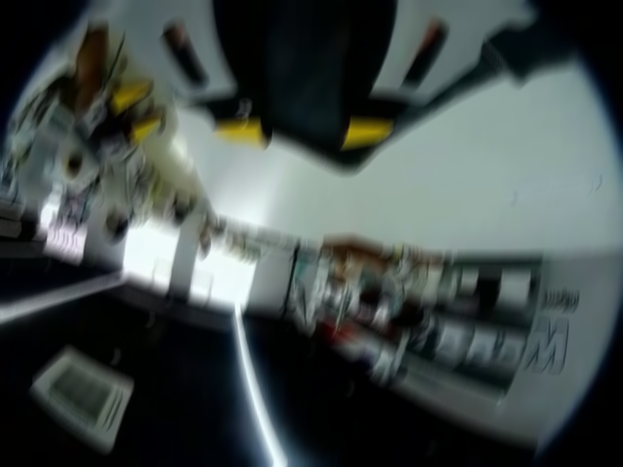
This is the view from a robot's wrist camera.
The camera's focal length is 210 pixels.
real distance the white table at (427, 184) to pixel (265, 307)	6021 mm
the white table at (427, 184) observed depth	330 mm
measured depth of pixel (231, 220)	1411 mm
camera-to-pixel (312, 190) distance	522 mm
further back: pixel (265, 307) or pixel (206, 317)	pixel (265, 307)
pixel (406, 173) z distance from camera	322 mm
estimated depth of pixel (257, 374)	2664 mm
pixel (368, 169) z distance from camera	350 mm
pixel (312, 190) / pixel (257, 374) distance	3282 mm
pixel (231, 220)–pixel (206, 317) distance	4101 mm
